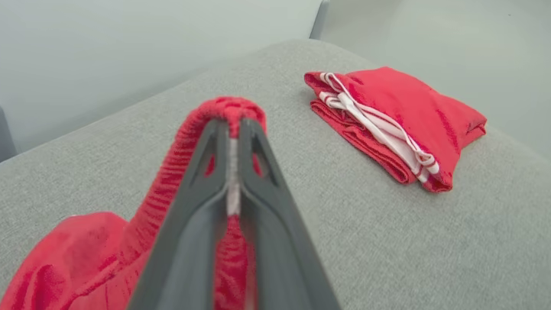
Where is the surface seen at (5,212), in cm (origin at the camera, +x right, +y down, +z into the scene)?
(-22.2, 5.0, 28.2)

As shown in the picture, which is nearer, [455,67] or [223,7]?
[223,7]

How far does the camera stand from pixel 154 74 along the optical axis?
754 millimetres

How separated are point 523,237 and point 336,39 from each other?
1.301 m

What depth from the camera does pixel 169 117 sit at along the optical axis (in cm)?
41.1

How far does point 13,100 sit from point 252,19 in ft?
1.911

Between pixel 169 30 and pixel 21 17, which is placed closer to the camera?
pixel 21 17

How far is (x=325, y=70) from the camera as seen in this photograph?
0.565 m

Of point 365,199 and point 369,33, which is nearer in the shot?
point 365,199

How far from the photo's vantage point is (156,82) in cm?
76.9

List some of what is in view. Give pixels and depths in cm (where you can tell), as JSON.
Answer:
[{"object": "waistband", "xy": [228, 112]}, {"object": "folded garment", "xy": [397, 124], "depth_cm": 43.0}]

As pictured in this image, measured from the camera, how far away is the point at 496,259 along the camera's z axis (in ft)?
1.268

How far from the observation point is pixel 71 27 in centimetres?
54.0

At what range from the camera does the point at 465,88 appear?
1496 millimetres

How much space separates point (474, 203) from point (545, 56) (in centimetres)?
187.1

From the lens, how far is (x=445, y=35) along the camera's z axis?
1.816 metres

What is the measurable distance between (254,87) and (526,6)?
2523 mm

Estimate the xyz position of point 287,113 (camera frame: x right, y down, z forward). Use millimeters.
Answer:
(15, -52, 458)
